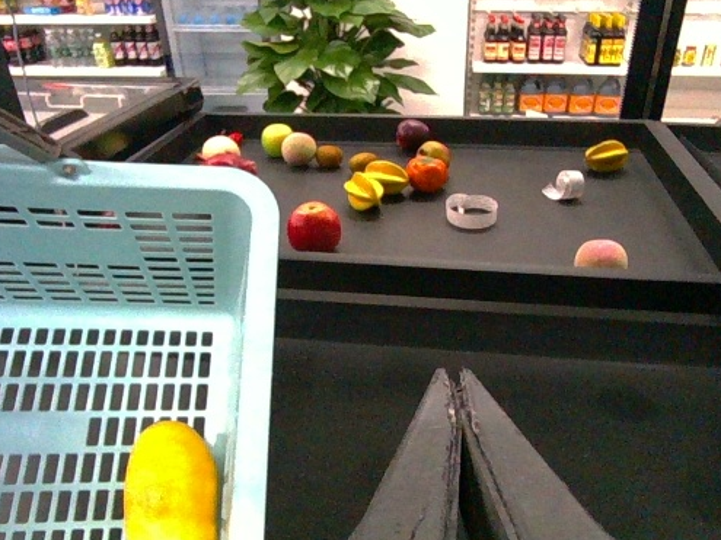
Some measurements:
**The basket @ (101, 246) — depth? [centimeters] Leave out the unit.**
42.0

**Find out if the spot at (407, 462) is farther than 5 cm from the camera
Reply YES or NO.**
YES.

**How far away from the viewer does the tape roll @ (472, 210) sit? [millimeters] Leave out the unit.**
1111

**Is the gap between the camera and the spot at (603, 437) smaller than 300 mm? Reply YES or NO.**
NO.

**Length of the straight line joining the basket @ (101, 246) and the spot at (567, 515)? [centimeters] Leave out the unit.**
41.3

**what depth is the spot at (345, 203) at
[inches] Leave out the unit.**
46.5

